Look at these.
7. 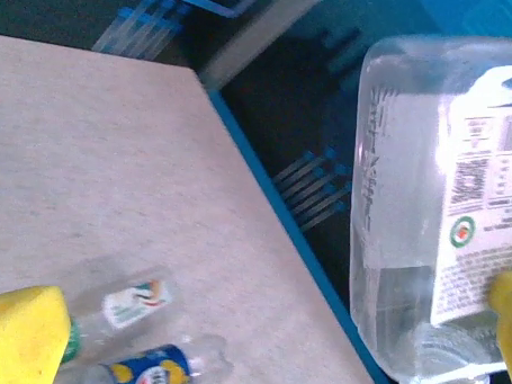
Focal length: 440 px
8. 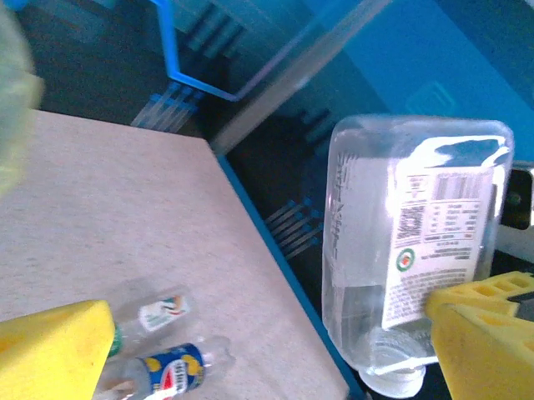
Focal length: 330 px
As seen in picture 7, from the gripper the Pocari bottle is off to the right.
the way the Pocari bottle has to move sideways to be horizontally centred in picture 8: left.
